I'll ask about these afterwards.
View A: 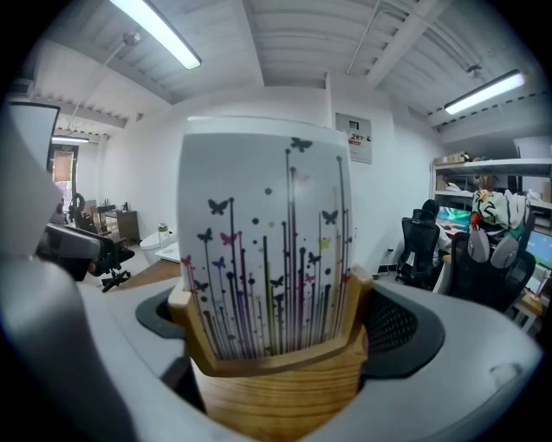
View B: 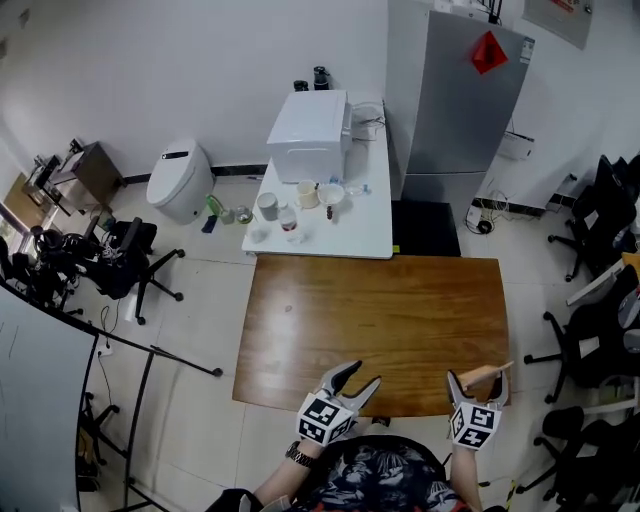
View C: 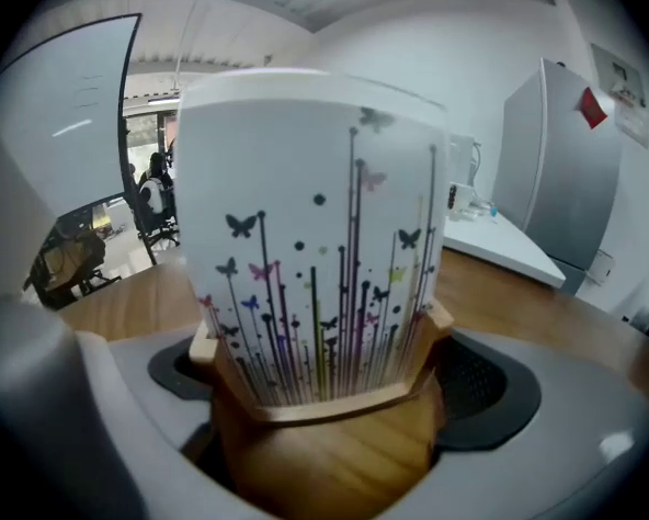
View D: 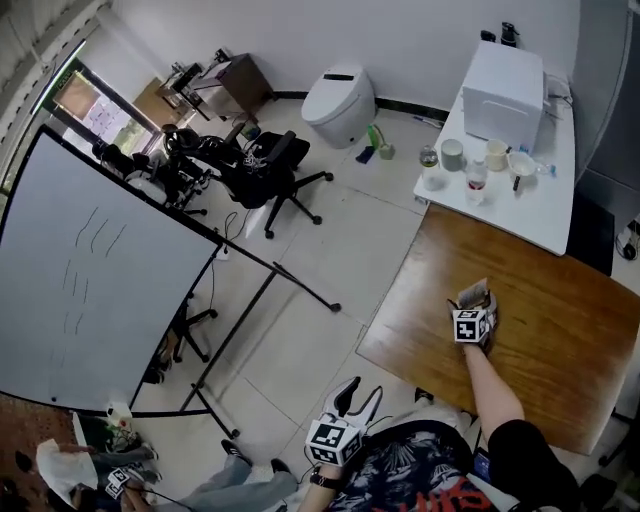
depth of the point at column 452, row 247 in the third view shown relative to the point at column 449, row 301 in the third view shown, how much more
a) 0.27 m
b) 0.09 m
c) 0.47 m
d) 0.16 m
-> b
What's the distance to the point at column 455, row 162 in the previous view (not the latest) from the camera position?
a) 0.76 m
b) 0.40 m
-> b
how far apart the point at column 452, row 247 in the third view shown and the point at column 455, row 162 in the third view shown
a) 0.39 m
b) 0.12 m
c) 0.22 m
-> a
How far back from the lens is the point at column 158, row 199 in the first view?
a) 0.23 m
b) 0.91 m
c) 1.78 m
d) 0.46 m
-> c
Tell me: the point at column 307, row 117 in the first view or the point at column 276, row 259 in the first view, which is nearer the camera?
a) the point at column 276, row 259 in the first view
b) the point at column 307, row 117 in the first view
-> a
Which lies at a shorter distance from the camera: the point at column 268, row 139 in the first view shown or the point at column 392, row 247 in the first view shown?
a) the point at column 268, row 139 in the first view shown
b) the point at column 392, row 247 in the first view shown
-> a
